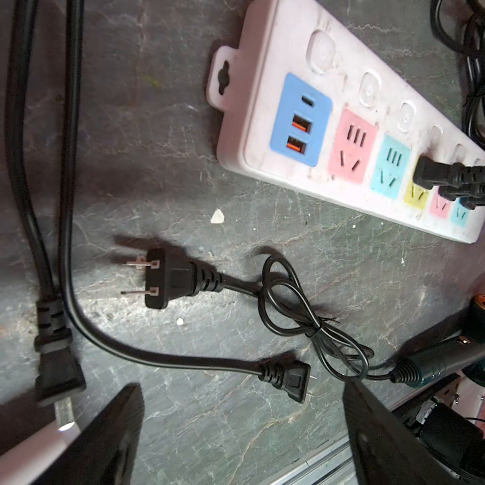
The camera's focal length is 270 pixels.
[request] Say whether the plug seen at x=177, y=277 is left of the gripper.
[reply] yes
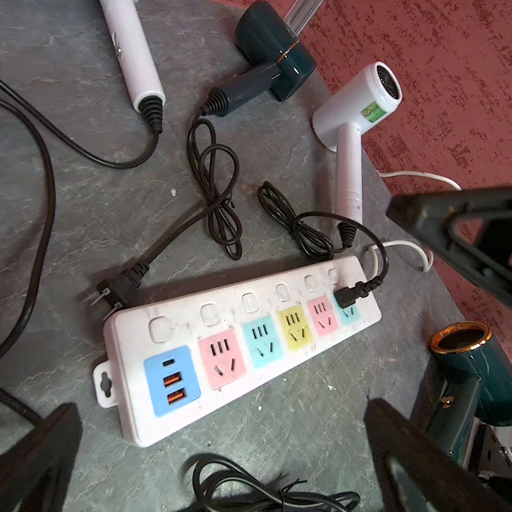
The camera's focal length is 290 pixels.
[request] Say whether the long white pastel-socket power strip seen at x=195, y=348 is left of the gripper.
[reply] yes
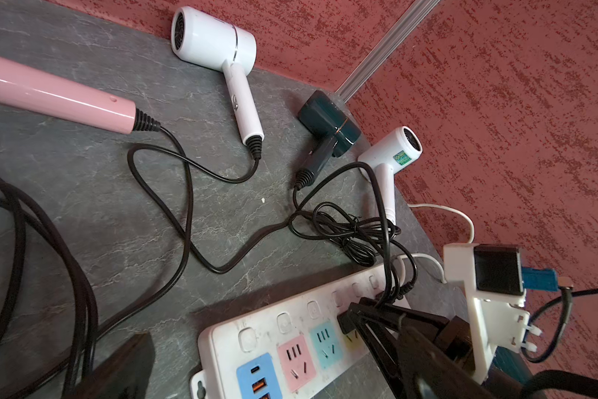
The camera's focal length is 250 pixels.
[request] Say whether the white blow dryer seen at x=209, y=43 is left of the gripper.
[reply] yes
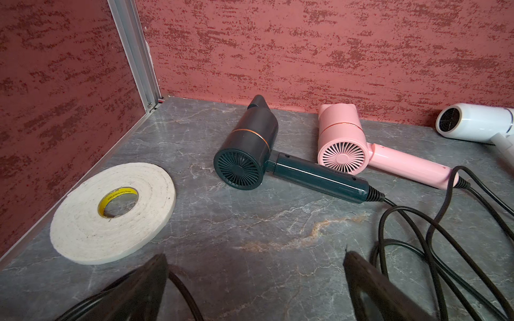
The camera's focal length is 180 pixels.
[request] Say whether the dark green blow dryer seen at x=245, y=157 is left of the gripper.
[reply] yes
